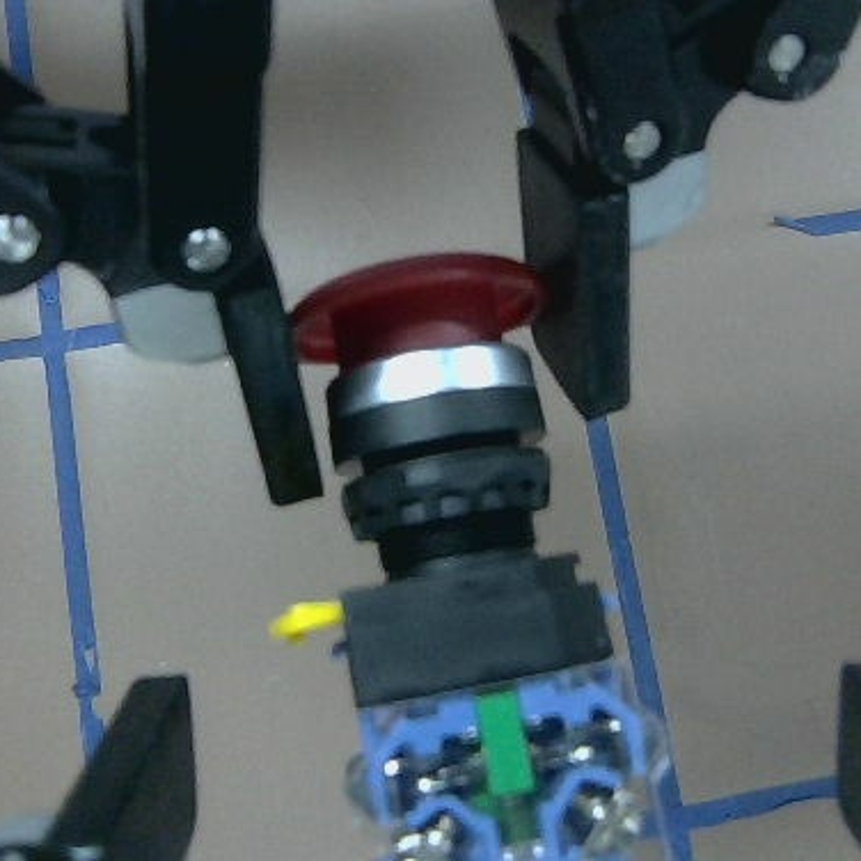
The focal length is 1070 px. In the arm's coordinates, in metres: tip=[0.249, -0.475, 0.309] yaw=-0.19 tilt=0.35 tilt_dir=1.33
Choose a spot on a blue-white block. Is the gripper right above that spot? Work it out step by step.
Blue-white block: pixel (500, 763)
Spot straight below the gripper: (509, 694)
Gap right in the image ≈ -0.004 m
Gap up in the image ≈ -0.004 m
Image right, in the arm's axes = (cos(yaw), sin(yaw)) = (cos(-0.19), sin(-0.19)) = (0.982, -0.189)
Image up, in the arm's axes = (-sin(yaw), cos(yaw)) = (0.189, 0.982)
Move = gap right · image right + gap up · image up = -0.004 · (0.982, -0.189) + (-0.004) · (0.189, 0.982) = (-0.005, -0.003) m
Target = tip + move = (0.249, -0.475) + (-0.005, -0.003) = (0.244, -0.478) m
Distance to move = √((-0.005)² + (-0.003)²) = 0.006 m
Lined up (within 0.02 m)? 0.006 < 0.02, so yes
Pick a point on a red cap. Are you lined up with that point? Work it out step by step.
Red cap: pixel (415, 301)
Spot straight below the gripper: (509, 694)
Gap right in the image ≈ -0.013 m
Gap up in the image ≈ 0.052 m
Image right, in the arm's axes = (cos(yaw), sin(yaw)) = (cos(-0.19), sin(-0.19)) = (0.982, -0.189)
Image up, in the arm's axes = (-sin(yaw), cos(yaw)) = (0.189, 0.982)
Move = gap right · image right + gap up · image up = -0.013 · (0.982, -0.189) + 0.052 · (0.189, 0.982) = (-0.003, 0.054) m
Target = tip + move = (0.249, -0.475) + (-0.003, 0.054) = (0.246, -0.421) m
Distance to move = √((-0.003)² + 0.054²) = 0.054 m
Lined up (within 0.02 m)? 0.054 ≥ 0.02, so no
